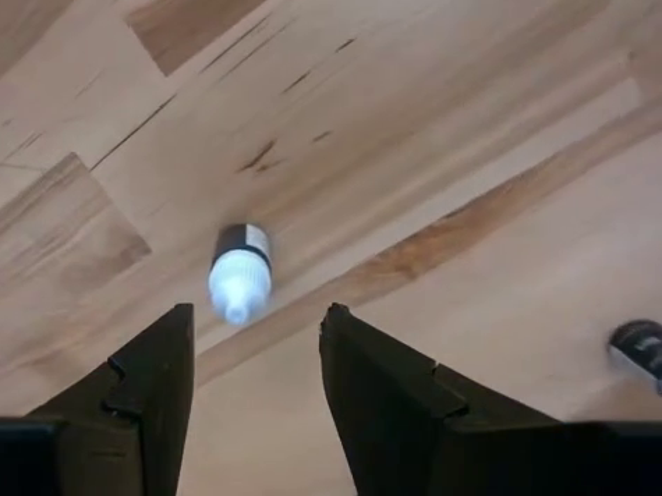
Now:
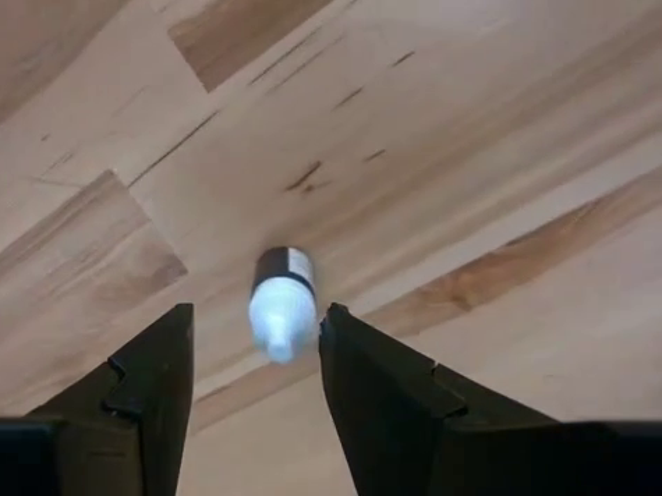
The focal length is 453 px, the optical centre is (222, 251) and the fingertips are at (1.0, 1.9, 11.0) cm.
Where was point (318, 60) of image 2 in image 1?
[267, 46]
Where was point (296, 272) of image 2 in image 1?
[252, 245]
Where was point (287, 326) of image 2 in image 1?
[244, 294]
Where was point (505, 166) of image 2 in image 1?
[441, 144]
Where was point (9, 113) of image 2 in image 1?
out of view
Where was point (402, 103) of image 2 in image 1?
[345, 87]
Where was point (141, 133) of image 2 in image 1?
[102, 116]
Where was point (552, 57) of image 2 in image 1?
[476, 44]
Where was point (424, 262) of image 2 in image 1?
[372, 235]
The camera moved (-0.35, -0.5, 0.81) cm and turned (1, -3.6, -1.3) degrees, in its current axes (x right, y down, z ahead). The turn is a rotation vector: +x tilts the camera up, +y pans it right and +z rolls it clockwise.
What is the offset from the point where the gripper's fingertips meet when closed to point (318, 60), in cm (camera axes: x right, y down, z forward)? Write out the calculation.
In image 1: (267, 46)
Lens distortion: small
Corrected for the turn = (267, 46) rotated by (-1, 3.6, 1.3) degrees = (300, 55)
Disparity in x = 300 − 318 = -18 px
Pixels from centre = 300 − 222 = 78 px
Depth = (focal length × move right − pixels from centre × move ahead) ÷ disparity = (453 × (-0.35) − 78 × 0.81) ÷ (-18) = (-158.55 − 63.18) ÷ (-18) = -221.73 ÷ (-18) = 12.3 cm
Right of the camera = (x − centre x) × depth ÷ focal length = (318 − 222) × 12.3 ÷ 453 = 2.6 cm
Down from the camera = (y − centre y) × depth ÷ focal length = (60 − 251) × 12.3 ÷ 453 = -5.2 cm
Offset = (right, down, depth) − fingertips = (2.6, -5.2, 12.3) − (1.0, 1.9, 11.0) = (1.6, -7.1, 1.3) cm
Would closing now pinch that exact spot? no
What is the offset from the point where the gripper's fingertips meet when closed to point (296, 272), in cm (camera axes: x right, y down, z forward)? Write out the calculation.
In image 1: (252, 245)
Lens distortion: small
Corrected for the turn = (252, 245) rotated by (-1, 3.6, 1.3) degrees = (281, 254)
Disparity in y = 254 − 272 = -18 px
Pixels from centre = 254 − 251 = 3 px
Depth = (focal length × move down − pixels from centre × move ahead) ÷ disparity = (453 × (-0.5) − 3 × 0.81) ÷ (-18) = (-226.5 − 2.43) ÷ (-18) = -228.93 ÷ (-18) = 12.7 cm
Right of the camera = (x − centre x) × depth ÷ focal length = (296 − 222) × 12.7 ÷ 453 = 2.1 cm
Down from the camera = (y − centre y) × depth ÷ focal length = (272 − 251) × 12.7 ÷ 453 = 0.6 cm
Offset = (right, down, depth) − fingertips = (2.1, 0.6, 12.7) − (1.0, 1.9, 11.0) = (1.1, -1.3, 1.7) cm
Would closing now pinch that exact spot? no
